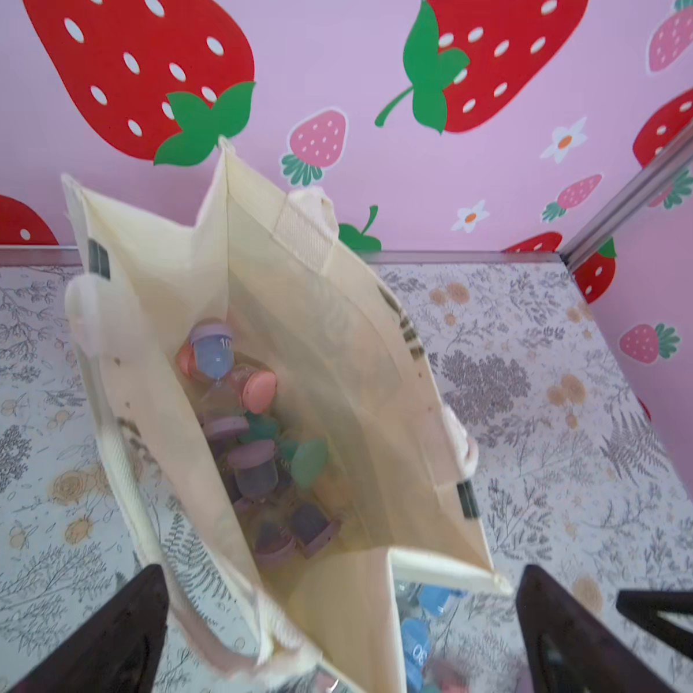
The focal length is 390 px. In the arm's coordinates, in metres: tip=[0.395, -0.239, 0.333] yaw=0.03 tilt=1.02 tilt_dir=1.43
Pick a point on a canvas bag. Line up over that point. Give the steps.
Canvas bag: at (263, 268)
Where the gripper would land: (256, 595)
Gap right in the image ≈ -0.032 m
Gap up in the image ≈ 0.194 m
Image right, in the arm's axes = (cos(yaw), sin(yaw)) = (cos(0.03), sin(0.03)) = (1.000, 0.030)
Image up, in the arm's axes = (-sin(yaw), cos(yaw)) = (-0.030, 1.000)
Move = gap right × image right + gap up × image up = -0.032 × (1.000, 0.030) + 0.194 × (-0.030, 1.000) = (-0.038, 0.193) m
Goal = tip + move = (0.395, -0.239) + (-0.038, 0.193) = (0.357, -0.046) m
Distance to move = √((-0.038)² + 0.193²) = 0.197 m
Already lined up (within 0.02 m)? 0.197 ≥ 0.02, so no
